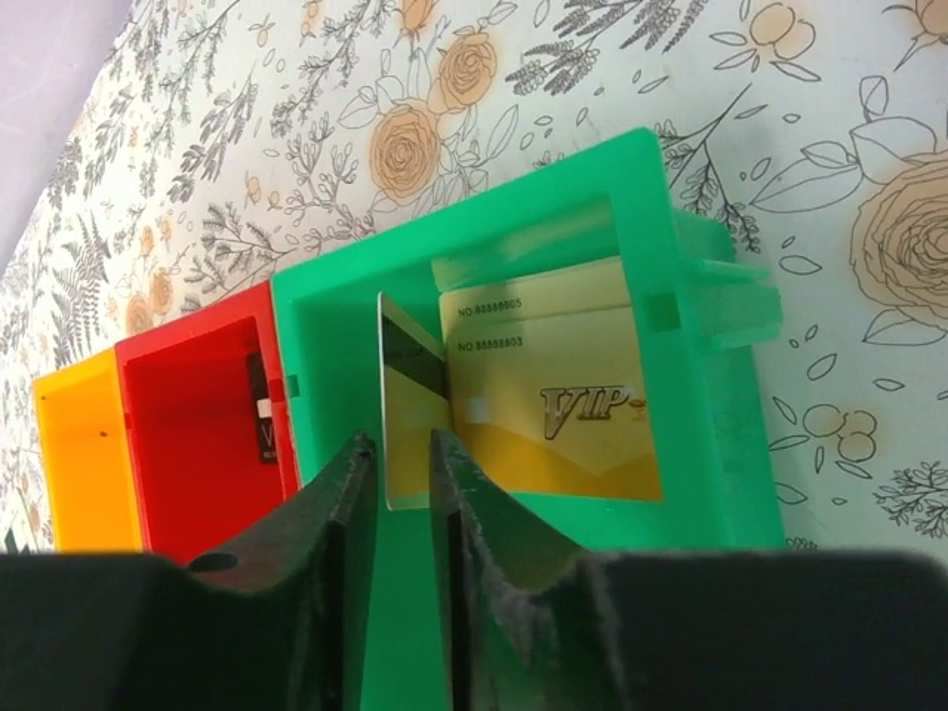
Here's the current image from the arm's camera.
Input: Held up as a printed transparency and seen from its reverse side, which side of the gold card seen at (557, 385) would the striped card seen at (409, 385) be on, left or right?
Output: right
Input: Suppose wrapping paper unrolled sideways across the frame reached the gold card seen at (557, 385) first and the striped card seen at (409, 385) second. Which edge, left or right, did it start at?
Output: right
